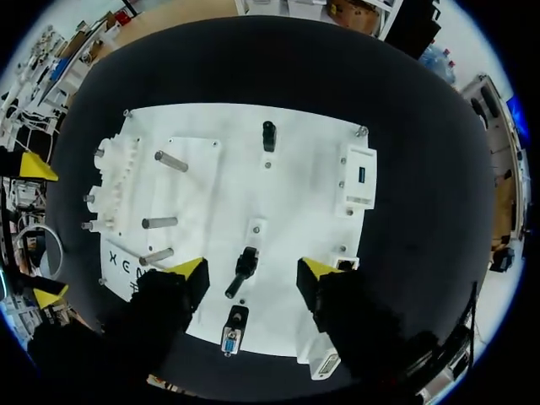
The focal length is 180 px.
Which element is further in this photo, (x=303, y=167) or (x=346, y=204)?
(x=303, y=167)

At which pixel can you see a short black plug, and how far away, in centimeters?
[243, 268], 11.7 centimeters

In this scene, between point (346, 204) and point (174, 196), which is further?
point (174, 196)

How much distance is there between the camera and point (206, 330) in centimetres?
14.0

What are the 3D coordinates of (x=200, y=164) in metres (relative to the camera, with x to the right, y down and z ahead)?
(-0.054, -0.029, 0.152)

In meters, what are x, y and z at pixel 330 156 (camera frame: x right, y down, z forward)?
(0.059, -0.035, 0.142)

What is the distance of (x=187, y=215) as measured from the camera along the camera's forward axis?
150 millimetres

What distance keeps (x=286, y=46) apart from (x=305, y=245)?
23.0 cm

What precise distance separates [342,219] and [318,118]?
0.304ft

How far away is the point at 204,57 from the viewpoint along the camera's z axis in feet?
0.567

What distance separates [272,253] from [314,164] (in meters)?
0.082

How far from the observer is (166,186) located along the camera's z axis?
0.506ft

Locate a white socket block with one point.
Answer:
[359, 176]

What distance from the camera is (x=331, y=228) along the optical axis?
137mm

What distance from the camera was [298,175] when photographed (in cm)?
14.4

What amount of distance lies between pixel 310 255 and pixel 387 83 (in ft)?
0.743

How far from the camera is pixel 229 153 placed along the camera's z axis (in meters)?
0.152

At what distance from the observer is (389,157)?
14.1 centimetres
